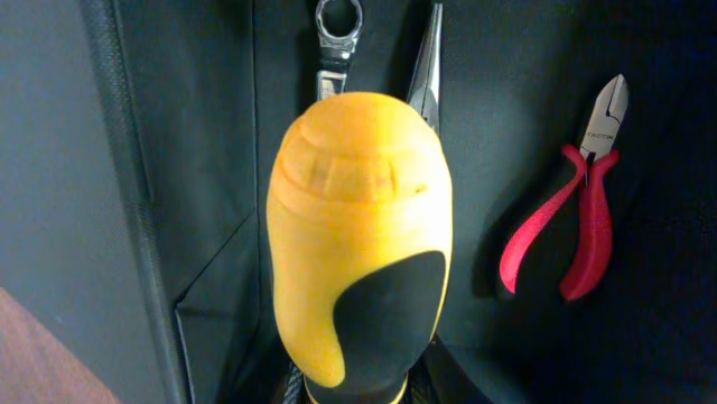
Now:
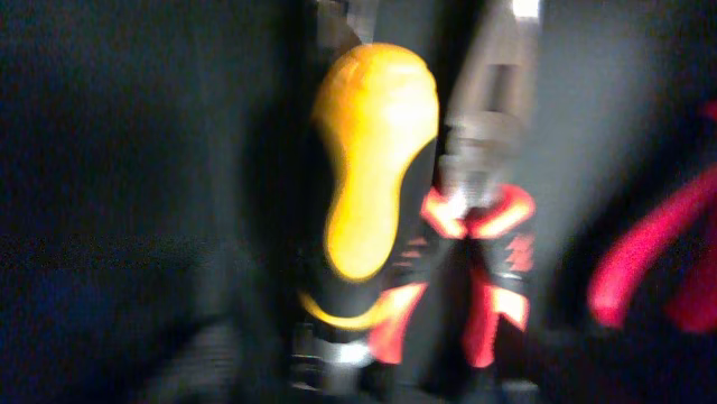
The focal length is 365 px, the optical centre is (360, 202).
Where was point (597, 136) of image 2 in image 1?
[495, 160]
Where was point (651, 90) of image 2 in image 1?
[526, 132]
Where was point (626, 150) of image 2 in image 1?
[515, 170]
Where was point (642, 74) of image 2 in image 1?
[518, 122]
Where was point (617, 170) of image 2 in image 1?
[511, 182]
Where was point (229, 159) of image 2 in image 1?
[258, 166]
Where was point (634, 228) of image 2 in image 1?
[525, 222]
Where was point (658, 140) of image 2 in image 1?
[535, 164]
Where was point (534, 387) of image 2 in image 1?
on the gripper
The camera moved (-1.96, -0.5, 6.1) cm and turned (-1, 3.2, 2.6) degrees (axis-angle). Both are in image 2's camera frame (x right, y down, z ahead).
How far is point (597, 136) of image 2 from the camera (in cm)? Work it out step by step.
In image 1: (495, 160)
Lens distortion: small
With the camera's turn undone = (495, 160) rotated by (1, -3.2, -2.6) degrees = (470, 149)
Disparity in x = 470 - 597 = -127 px
Pixels from centre = 470 - 360 = 110 px
Depth = (focal length · move right - pixels from centre · move ahead) / disparity = (365 · (-1.96) - 110 · 6.1) / (-127) = (-715.4 - 671) / (-127) = -1386.4 / (-127) = 10.9 cm
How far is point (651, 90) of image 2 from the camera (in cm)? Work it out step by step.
In image 1: (526, 132)
Lens distortion: small
With the camera's turn undone = (526, 132) rotated by (1, -3.2, -2.6) degrees = (499, 120)
Disparity in x = 499 - 651 = -152 px
Pixels from centre = 499 - 360 = 139 px
Depth = (focal length · move right - pixels from centre · move ahead) / disparity = (365 · (-1.96) - 139 · 6.1) / (-152) = (-715.4 - 847.9) / (-152) = -1563.3 / (-152) = 10.3 cm
